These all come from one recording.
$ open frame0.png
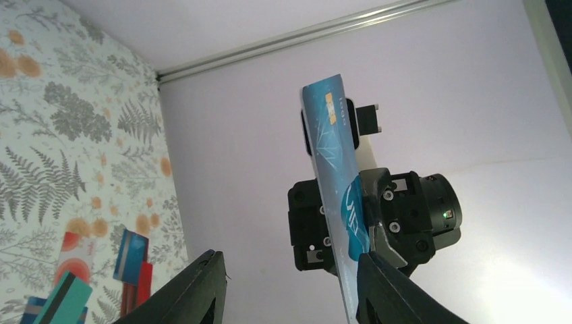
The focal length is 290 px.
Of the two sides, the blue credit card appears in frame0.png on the left.
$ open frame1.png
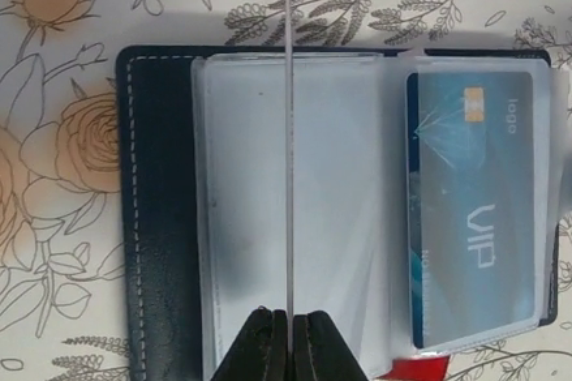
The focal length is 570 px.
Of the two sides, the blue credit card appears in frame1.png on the right.
